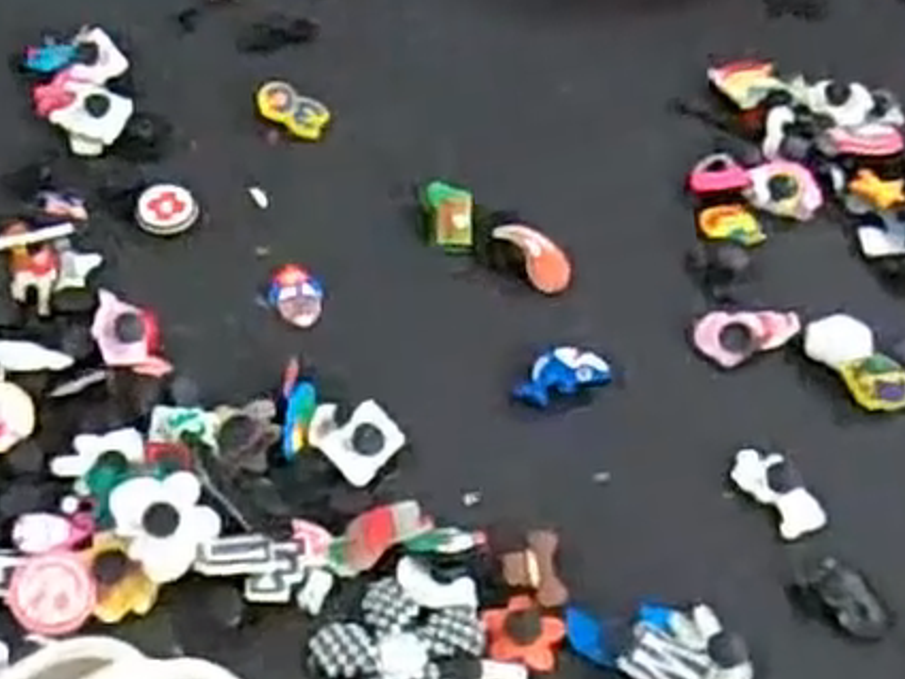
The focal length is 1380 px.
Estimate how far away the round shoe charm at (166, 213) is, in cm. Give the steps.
Edge pixels: (133, 212), (200, 212)
Real size ~ 2.7 cm
Size in the image = 200 - 133 = 67 px
Depth = focal length * real size / size in the image = 1380 * 2.7 / 67 = 55.6 cm
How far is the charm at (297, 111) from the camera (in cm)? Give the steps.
Edge pixels: (256, 90), (326, 132)
Real size ~ 3.6 cm
Size in the image = sqrt((326 - 256)**2 + (132 - 90)**2) = 82 px
Depth = focal length * real size / size in the image = 1380 * 3.6 / 82 = 60.6 cm
